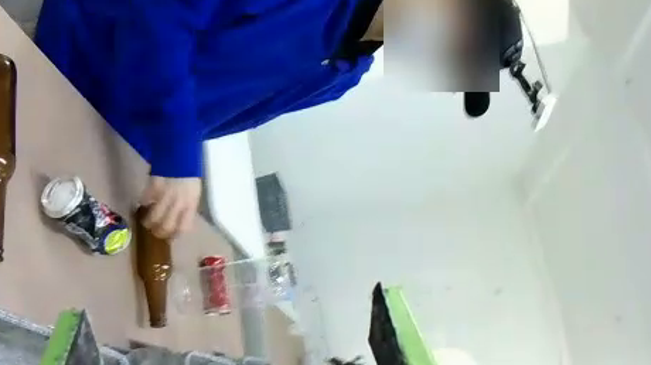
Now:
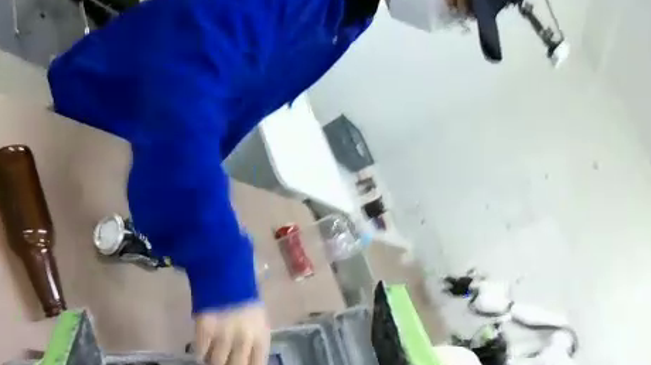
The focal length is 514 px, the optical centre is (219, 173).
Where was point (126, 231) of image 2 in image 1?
[82, 198]
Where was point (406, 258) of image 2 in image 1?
[294, 330]
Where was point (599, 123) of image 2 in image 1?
[513, 253]
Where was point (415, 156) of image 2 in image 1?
[325, 236]
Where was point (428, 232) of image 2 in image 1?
[317, 312]
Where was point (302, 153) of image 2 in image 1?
[235, 194]
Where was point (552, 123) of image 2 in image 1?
[467, 241]
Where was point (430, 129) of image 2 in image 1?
[347, 214]
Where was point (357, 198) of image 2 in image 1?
[266, 257]
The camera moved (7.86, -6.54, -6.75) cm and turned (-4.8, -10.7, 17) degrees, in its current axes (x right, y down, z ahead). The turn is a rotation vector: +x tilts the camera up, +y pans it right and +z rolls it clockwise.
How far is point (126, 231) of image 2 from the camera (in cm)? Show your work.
Same point in image 1: (82, 198)
Lens distortion: small
Corrected for the turn = (82, 198) rotated by (4.8, 10.7, -17) degrees = (186, 179)
Parallax in x = 186 - 126 = 60 px
Pixels from centre = 186 - 219 = -33 px
Depth = (focal length · move right - pixels from centre · move ahead) / parallax = (514 · 7.86 - (-33) · (-6.75)) / 60 = (4040.04 - 222.75) / 60 = 3817.29 / 60 = 63.6 cm
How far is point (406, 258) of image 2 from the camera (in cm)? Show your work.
Same point in image 1: (294, 330)
Lens distortion: too large to triangulate
Depth by eye ≈ 272.6 cm
